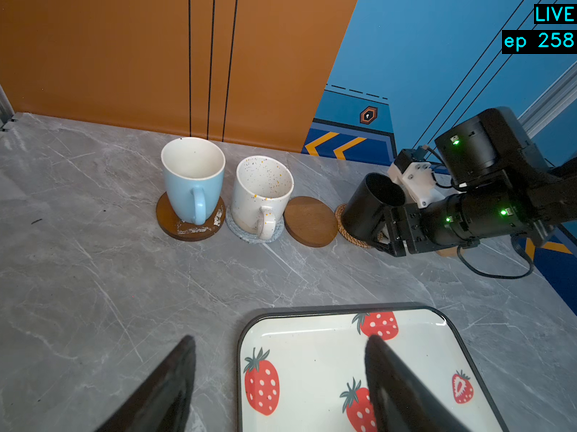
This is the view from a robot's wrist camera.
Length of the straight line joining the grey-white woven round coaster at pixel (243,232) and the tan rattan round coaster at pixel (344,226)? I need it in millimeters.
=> About 201 mm.
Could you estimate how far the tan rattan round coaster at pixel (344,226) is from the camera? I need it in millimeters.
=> Maybe 485 mm.
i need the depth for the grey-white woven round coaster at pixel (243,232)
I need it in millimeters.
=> Estimated at 410 mm.
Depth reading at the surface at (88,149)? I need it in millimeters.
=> 426 mm or so.
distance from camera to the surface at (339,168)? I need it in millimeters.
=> About 622 mm from the camera.
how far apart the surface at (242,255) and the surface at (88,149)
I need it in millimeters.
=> Somewhere around 334 mm.
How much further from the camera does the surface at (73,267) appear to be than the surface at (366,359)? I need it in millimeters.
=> It's 213 mm farther away.
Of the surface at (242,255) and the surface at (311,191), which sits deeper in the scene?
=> It's the surface at (311,191).
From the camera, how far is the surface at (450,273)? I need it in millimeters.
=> 505 mm or so.
